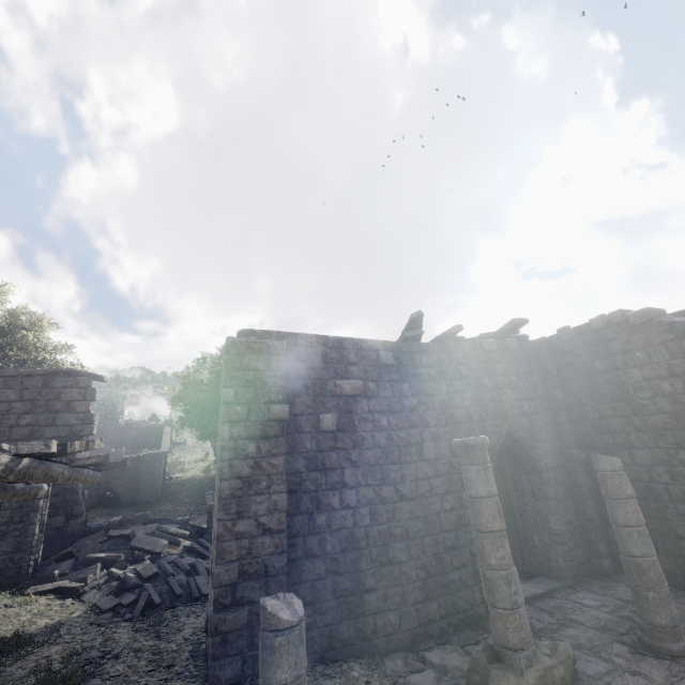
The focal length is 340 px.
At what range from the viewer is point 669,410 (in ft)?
27.7

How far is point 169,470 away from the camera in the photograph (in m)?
33.2

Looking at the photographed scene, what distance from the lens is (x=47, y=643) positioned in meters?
6.90

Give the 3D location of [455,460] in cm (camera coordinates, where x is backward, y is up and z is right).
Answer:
(-912, -315, 301)

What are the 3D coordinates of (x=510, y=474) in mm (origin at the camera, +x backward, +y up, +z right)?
(-10648, -4110, 5208)

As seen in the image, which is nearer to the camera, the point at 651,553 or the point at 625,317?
the point at 651,553

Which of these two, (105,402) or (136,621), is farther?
(105,402)

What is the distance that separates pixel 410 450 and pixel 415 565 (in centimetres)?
252

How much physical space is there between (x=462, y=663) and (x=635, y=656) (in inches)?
117

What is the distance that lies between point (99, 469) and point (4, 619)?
466 centimetres

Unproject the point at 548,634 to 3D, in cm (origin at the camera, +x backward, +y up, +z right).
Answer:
(-706, -601, 425)

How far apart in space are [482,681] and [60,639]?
27.0 feet

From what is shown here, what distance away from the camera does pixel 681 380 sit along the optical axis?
8.25 m

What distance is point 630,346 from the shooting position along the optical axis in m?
9.27

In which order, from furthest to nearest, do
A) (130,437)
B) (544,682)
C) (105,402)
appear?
(105,402)
(130,437)
(544,682)

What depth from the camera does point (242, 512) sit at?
21.6 feet

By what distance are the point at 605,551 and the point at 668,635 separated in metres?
3.71

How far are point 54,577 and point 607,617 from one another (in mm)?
14542

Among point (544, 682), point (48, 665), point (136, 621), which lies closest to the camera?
point (544, 682)

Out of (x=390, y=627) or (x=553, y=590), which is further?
(x=553, y=590)

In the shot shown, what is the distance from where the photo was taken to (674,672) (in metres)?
5.55

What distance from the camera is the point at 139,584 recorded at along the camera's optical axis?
30.5 feet

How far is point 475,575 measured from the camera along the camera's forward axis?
27.1ft
